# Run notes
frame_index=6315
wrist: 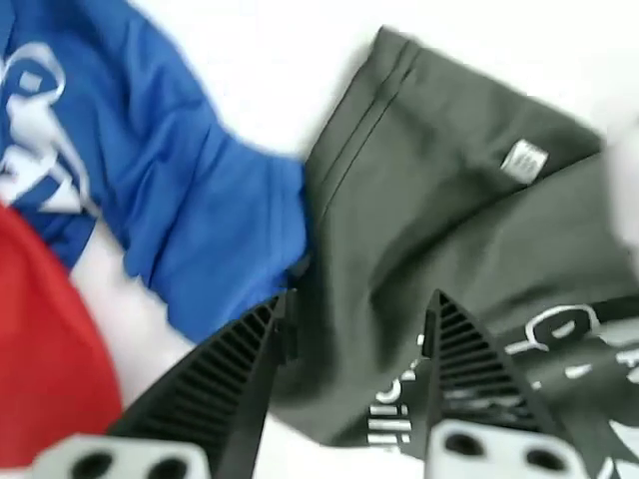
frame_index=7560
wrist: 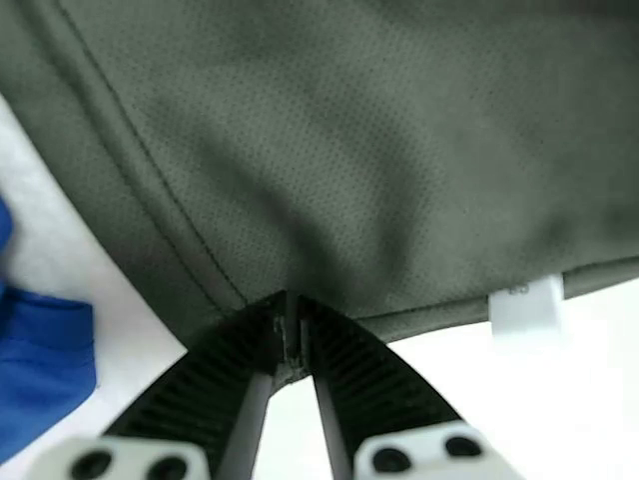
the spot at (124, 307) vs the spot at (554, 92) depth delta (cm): 3.3
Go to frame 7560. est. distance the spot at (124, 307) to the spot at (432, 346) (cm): 11.7
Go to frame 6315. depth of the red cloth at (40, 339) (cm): 21.3
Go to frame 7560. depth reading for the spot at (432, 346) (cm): 17.9
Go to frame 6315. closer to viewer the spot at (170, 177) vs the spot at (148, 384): spot at (170, 177)
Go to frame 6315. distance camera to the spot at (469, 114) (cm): 19.2
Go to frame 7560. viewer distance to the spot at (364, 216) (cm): 14.0
